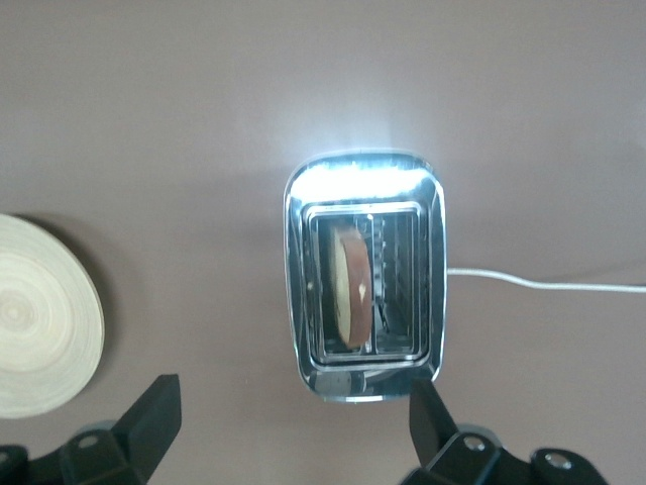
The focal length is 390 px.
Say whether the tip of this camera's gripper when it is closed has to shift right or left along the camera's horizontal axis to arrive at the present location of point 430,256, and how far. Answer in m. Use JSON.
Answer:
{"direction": "right", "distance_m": 0.111}

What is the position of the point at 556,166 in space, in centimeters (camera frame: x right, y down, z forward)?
(31.7, -10.7, 53.2)

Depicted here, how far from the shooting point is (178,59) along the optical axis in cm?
51.7

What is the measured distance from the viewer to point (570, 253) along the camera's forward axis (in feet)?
1.81

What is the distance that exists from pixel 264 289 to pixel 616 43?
57.3 cm

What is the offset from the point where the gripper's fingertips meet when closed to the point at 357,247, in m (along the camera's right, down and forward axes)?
(0.038, -0.057, 0.168)

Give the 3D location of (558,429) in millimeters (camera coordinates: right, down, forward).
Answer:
(362, 289, 602)

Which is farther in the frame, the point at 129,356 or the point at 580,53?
the point at 129,356

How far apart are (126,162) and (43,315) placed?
26.4 centimetres

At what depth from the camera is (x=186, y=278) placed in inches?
22.46

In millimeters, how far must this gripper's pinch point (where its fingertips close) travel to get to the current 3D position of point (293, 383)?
460

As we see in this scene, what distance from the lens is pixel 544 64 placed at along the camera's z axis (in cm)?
51.0

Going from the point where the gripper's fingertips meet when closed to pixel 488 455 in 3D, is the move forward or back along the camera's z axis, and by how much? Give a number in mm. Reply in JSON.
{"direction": "back", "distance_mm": 64}

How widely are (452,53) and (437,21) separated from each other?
4.4 cm

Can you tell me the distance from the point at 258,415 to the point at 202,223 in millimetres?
309

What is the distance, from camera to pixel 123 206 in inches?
21.80

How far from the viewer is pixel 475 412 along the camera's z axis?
1.965ft

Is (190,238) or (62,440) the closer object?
(190,238)

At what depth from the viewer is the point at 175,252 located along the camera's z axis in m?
0.56

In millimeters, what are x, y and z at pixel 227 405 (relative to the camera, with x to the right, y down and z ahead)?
(-152, 251, 605)

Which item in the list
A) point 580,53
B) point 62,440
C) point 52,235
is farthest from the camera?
point 62,440

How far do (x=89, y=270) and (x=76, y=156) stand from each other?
16.5cm

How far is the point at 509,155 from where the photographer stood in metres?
0.53

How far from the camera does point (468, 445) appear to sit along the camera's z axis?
10.4 cm

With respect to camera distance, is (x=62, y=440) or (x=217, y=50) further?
(x=62, y=440)

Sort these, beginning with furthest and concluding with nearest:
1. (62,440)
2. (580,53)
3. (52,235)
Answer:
(62,440), (52,235), (580,53)

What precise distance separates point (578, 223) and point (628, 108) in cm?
16.2
